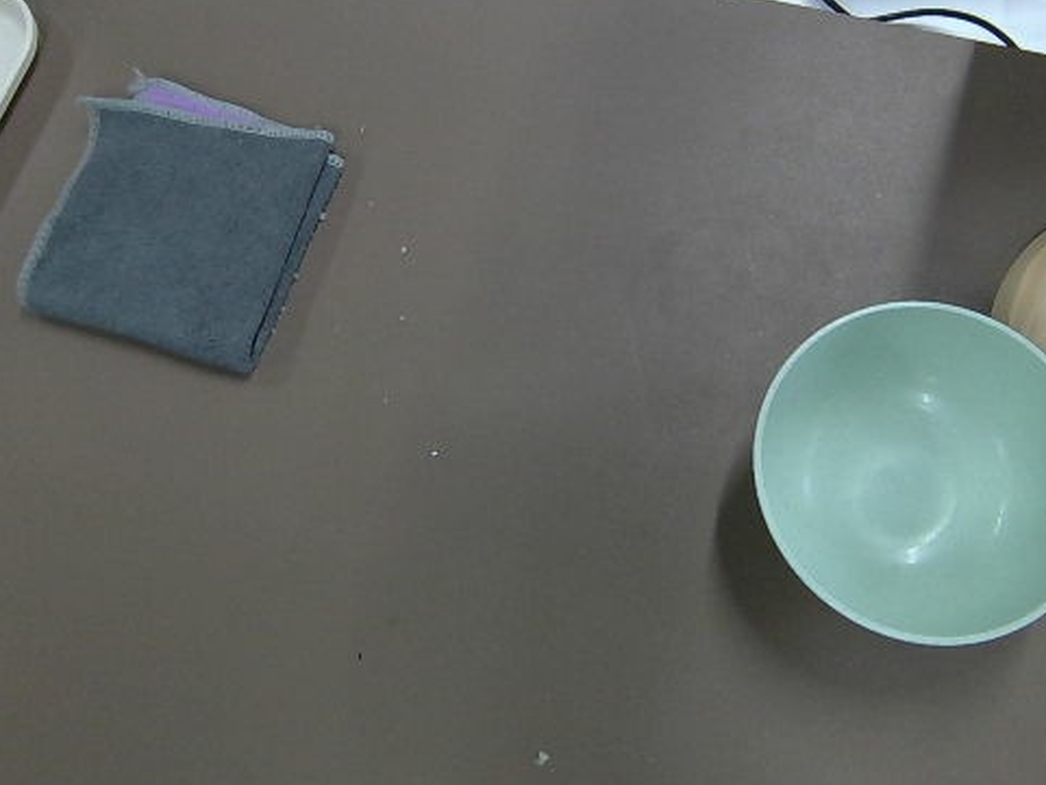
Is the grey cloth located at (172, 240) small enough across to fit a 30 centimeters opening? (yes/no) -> yes
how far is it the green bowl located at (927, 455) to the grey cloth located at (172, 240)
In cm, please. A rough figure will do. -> 37 centimeters
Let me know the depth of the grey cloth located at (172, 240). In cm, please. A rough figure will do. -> 49 centimeters
